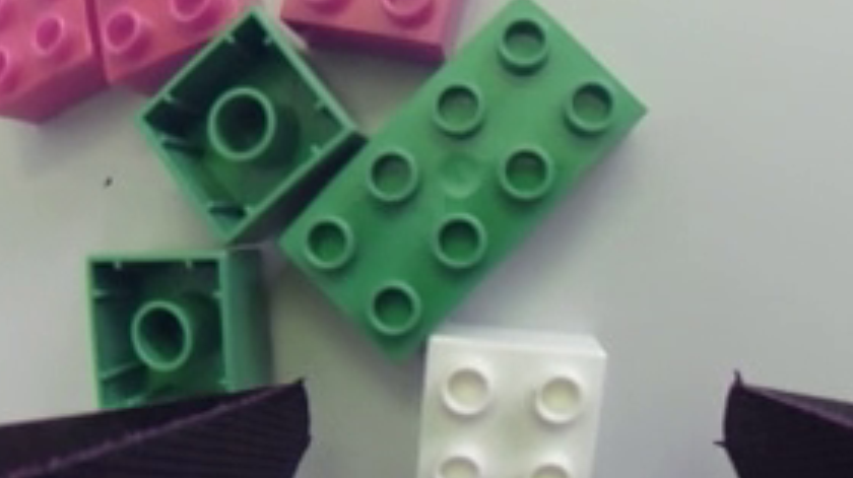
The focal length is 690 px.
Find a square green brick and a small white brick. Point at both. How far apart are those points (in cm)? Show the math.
Square green brick: at (245, 123), depth ≈ 12.1 cm
Small white brick: at (516, 424), depth ≈ 11.8 cm
Difference across the image ≈ 7.3 cm
Depth difference = 12.1 - 11.8 = 0.3 cm
Straight-line distance = √(difference across the image² + depth difference²) = √(7.3² + 0.3²) = 7.3 cm
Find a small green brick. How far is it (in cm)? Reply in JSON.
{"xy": [178, 324], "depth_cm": 12.2}
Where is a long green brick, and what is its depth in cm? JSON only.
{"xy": [467, 175], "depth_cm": 11.7}
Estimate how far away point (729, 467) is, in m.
0.14
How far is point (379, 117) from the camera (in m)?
0.14
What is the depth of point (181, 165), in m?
0.12
